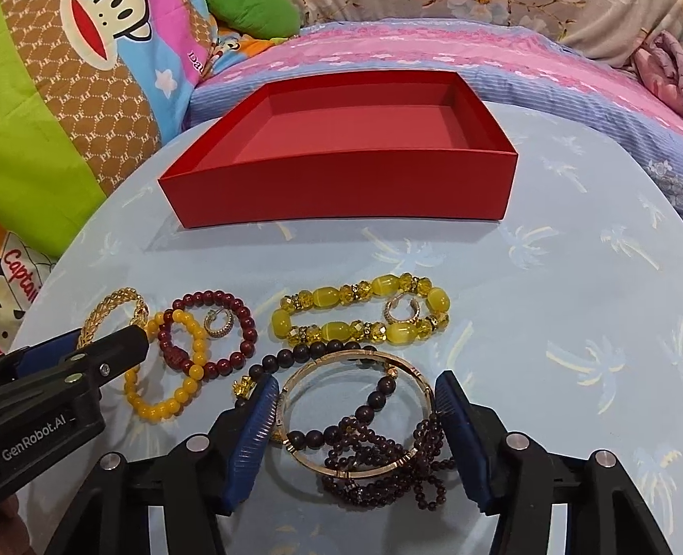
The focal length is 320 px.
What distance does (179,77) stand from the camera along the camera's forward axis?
17.07 inches

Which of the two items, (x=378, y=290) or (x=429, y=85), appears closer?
(x=378, y=290)

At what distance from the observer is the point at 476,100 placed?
0.23 m

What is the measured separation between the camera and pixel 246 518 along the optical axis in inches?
3.95

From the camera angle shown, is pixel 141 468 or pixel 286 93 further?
pixel 286 93

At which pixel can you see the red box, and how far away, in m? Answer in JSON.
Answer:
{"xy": [341, 196], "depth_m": 0.196}

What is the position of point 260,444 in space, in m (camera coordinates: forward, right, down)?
(0.088, -0.026, 0.052)

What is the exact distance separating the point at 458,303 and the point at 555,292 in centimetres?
6.0

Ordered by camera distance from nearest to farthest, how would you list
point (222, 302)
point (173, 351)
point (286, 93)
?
point (173, 351) < point (222, 302) < point (286, 93)

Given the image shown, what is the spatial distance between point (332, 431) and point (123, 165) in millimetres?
444

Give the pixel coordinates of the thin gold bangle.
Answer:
(356, 413)

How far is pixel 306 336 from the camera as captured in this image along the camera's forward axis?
0.15 meters

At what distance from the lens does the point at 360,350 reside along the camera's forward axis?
14.0 centimetres

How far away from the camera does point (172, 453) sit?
6.6 centimetres

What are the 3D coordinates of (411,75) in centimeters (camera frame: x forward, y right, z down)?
(31.7, 7.8, -24.1)

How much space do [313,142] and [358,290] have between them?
195 mm

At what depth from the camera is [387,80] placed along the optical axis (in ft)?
1.07

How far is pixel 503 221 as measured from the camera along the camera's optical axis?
0.627 feet

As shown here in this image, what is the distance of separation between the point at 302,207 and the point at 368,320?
0.09 meters
